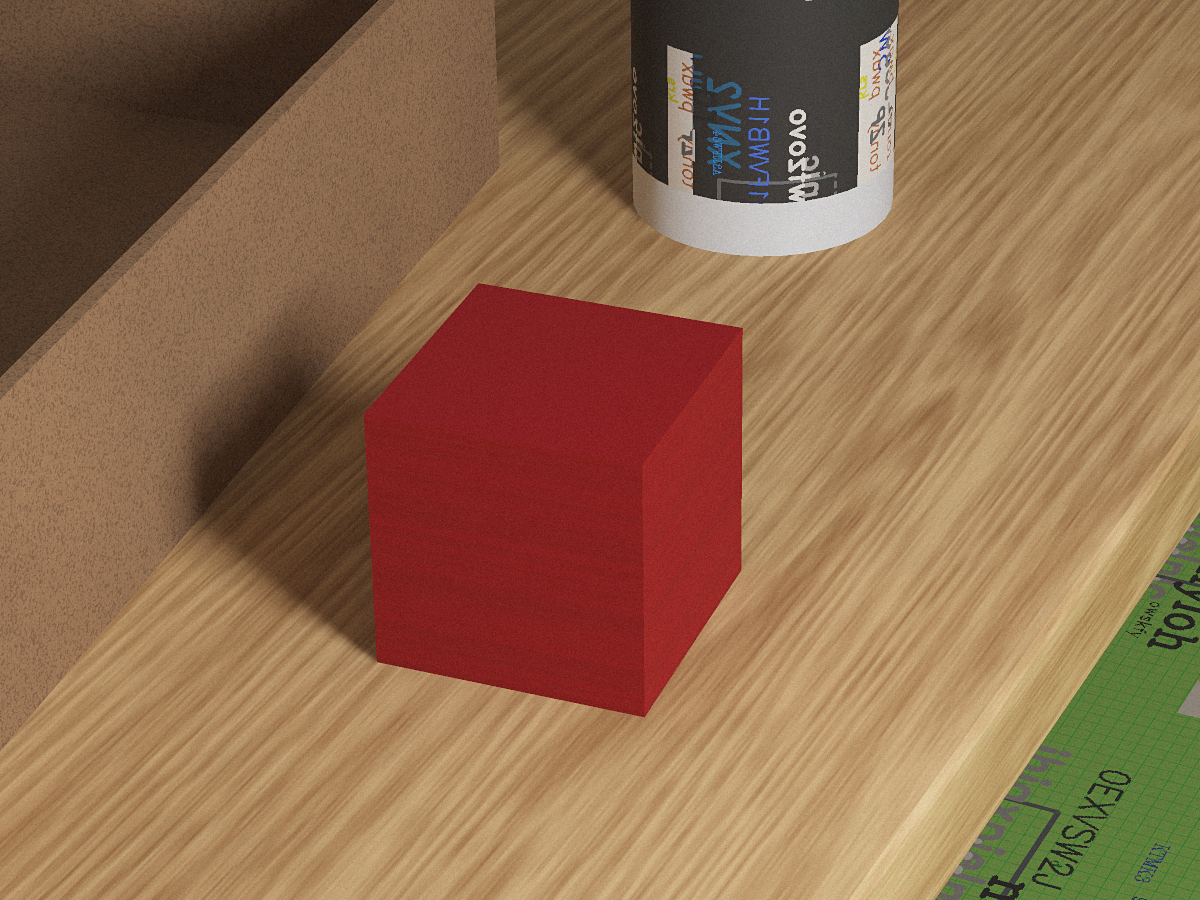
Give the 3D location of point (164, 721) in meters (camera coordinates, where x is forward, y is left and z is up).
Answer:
(0.780, 0.091, -0.056)

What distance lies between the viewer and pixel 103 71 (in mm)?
1027

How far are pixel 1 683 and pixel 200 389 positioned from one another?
0.100 metres

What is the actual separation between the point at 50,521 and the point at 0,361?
14.0 cm

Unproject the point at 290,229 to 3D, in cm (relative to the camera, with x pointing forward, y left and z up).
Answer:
(87.3, 7.2, 5.1)

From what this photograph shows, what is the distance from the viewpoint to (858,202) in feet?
3.148

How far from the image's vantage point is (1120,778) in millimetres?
1885

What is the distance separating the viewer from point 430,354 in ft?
2.586

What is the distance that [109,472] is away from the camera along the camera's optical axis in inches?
31.49

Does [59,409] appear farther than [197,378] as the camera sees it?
No

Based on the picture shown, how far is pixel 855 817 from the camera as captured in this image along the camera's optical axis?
29.41 inches

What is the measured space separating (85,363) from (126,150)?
23.8cm

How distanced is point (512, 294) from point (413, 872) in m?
0.141

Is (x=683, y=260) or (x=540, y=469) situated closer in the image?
(x=540, y=469)

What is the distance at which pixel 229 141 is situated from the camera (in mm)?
1013

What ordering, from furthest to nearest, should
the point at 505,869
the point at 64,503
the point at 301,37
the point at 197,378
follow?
the point at 301,37
the point at 197,378
the point at 64,503
the point at 505,869

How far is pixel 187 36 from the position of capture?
39.85 inches
